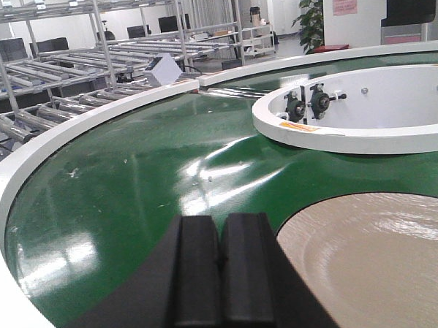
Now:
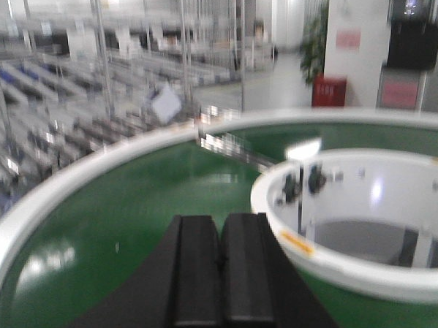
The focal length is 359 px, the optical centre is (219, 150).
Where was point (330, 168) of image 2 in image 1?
[332, 87]
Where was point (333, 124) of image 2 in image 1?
[334, 61]
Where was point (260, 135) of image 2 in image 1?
[261, 79]
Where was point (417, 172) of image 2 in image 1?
[420, 77]
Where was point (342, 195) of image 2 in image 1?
[347, 115]
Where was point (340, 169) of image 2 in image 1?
[342, 91]
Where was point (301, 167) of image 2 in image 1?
[302, 85]
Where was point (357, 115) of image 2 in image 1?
[357, 50]
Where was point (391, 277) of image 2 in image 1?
[394, 133]
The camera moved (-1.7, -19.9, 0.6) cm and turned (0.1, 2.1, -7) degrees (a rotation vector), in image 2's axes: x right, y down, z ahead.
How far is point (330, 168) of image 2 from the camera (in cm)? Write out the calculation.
Same point in image 1: (332, 87)
Lens distortion: small
Without the rotation = (332, 87) rotated by (-0.1, -2.1, 7) degrees = (324, 102)
Parallax in y = 102 − 168 = -66 px
Pixels from centre = 102 − 150 = -48 px
Depth = (focal length × move down − pixels from centre × move ahead) ÷ parallax = (359 × (-19.9) − (-48) × 0.6) ÷ (-66) = (-7144.1 − (-28.8)) ÷ (-66) = -7115.3 ÷ (-66) = 107.8 cm
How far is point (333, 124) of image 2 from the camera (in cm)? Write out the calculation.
Same point in image 1: (334, 61)
Lens distortion: small
Without the rotation = (334, 61) rotated by (-0.1, -2.1, 7) degrees = (329, 76)
Parallax in y = 76 − 124 = -48 px
Pixels from centre = 76 − 150 = -74 px
Depth = (focal length × move down − pixels from centre × move ahead) ÷ parallax = (359 × (-19.9) − (-74) × 0.6) ÷ (-48) = (-7144.1 − (-44.4)) ÷ (-48) = -7099.7 ÷ (-48) = 147.9 cm
